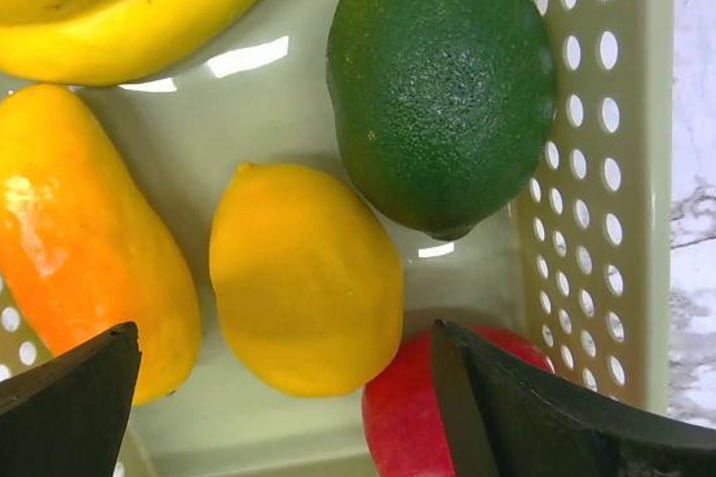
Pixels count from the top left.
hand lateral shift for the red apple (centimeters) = 3.8 right
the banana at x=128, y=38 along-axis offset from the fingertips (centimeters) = 6.8
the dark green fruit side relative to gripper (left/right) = right
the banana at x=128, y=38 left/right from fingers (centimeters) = 4.7 left
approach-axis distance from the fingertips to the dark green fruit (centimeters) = 3.7
